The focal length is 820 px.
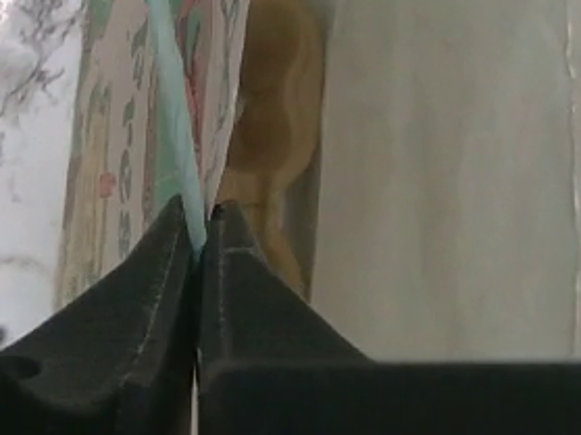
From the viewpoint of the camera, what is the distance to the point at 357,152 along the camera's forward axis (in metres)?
0.354

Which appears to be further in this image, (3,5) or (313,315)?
(3,5)

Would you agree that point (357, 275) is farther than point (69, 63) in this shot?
No

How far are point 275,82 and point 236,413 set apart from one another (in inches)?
14.03

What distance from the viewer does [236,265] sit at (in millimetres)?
108

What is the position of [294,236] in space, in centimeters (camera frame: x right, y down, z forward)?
(0.2, 0.8, 39.4)

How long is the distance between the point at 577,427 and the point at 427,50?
28.0 cm

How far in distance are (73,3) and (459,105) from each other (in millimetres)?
205

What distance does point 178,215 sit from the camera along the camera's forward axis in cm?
13.0

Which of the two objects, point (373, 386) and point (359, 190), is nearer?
point (373, 386)

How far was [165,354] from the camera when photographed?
0.081 metres

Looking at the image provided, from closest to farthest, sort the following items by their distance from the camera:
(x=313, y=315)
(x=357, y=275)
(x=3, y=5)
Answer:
(x=313, y=315) → (x=357, y=275) → (x=3, y=5)

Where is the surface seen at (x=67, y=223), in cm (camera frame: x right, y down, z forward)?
(-9.8, 0.3, 35.4)

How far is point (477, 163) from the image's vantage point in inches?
10.77

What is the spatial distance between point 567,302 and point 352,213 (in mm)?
136

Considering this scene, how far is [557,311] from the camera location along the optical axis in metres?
0.236

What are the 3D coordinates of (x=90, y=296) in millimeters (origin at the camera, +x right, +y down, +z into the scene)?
(-24, 9, 97)

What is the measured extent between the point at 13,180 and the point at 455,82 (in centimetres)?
21.2

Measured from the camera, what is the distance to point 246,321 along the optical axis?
9.0cm

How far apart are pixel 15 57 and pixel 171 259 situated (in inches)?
11.87

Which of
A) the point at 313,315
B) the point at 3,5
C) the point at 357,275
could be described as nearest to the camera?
the point at 313,315

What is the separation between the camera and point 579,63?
22.9 cm

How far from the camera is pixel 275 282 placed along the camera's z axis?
10.3 centimetres
